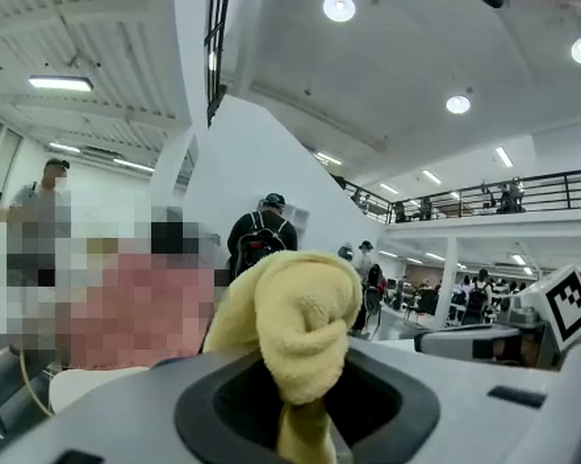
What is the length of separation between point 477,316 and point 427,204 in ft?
13.741

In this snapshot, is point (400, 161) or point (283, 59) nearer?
point (283, 59)

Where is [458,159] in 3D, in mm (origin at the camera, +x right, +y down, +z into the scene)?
(5914, -2664, 5527)

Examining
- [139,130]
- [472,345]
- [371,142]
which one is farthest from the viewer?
[371,142]

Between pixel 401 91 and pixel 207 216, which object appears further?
pixel 401 91

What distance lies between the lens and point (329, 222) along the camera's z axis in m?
3.833

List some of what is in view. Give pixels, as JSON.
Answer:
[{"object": "cloth", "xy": [293, 324]}]

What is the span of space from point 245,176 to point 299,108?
184.07 inches

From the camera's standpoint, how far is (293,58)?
4458 mm

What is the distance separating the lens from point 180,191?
4.914 m

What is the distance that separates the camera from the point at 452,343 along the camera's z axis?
0.490 feet

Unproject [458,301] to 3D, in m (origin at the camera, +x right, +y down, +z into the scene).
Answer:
(4.379, 1.800, 4.016)

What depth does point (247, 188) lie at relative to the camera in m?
3.304

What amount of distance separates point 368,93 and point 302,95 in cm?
208.9

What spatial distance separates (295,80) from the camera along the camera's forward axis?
5.264 meters

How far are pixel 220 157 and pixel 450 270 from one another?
5746 mm

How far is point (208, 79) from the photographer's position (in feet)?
8.386

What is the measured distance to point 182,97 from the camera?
1.753 m
